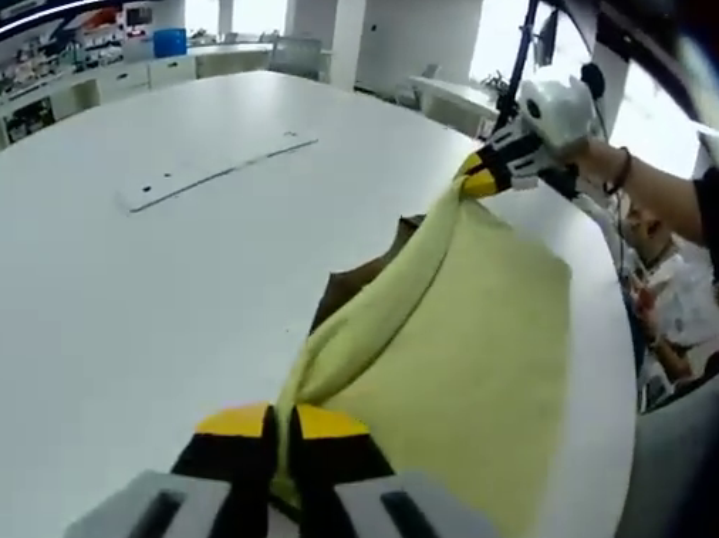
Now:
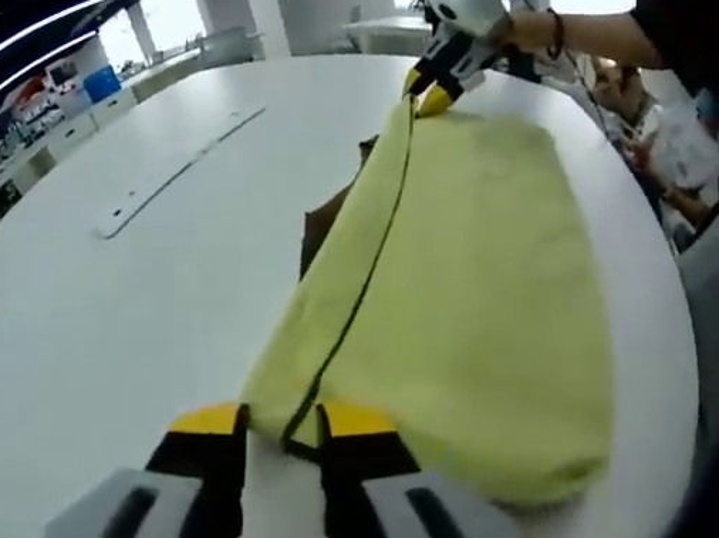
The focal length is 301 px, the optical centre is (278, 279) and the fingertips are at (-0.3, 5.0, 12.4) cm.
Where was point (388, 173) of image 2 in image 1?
[425, 261]
